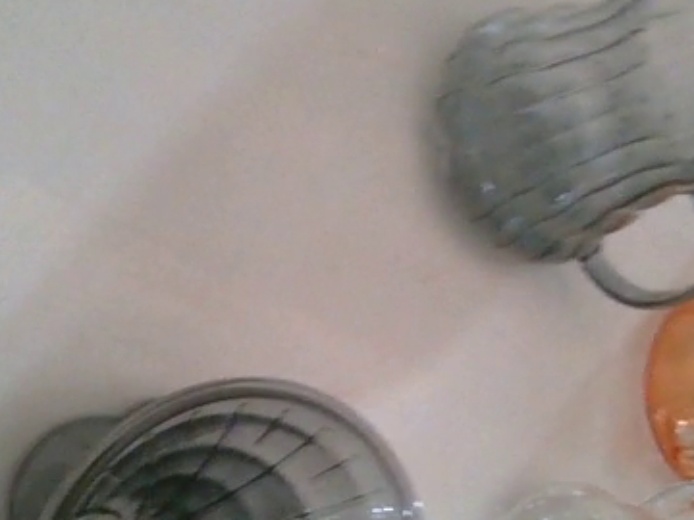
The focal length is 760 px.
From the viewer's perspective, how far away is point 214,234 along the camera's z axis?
0.26 m

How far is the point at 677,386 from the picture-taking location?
1.215 feet

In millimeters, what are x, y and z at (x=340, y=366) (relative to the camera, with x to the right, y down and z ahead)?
(-3, 41, 285)

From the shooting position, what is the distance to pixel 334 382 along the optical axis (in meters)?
0.28

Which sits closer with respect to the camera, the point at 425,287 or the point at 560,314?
the point at 425,287

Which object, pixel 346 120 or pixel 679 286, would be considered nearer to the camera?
pixel 346 120

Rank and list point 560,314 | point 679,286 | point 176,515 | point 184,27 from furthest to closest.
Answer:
point 679,286
point 560,314
point 184,27
point 176,515

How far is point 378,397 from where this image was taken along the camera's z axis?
29.3 cm

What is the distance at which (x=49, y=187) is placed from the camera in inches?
9.27

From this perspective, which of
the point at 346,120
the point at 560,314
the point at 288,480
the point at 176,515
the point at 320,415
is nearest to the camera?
the point at 320,415

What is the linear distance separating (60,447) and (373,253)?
0.453 ft

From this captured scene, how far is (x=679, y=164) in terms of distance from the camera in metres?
0.27

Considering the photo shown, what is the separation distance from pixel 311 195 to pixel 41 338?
0.365 ft

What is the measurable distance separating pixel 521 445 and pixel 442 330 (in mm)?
67

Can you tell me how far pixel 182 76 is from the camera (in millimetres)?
266

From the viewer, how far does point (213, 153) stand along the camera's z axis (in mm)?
268

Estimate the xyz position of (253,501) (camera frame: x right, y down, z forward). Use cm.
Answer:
(-2.8, 7.2, 21.8)

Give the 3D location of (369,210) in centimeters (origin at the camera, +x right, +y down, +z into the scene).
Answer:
(0.9, -1.9, 30.3)

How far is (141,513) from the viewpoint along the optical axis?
228 mm

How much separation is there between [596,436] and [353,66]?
205mm

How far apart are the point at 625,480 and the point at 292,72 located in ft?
0.82

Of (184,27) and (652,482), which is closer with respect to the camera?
(184,27)

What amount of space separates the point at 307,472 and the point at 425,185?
0.15 m
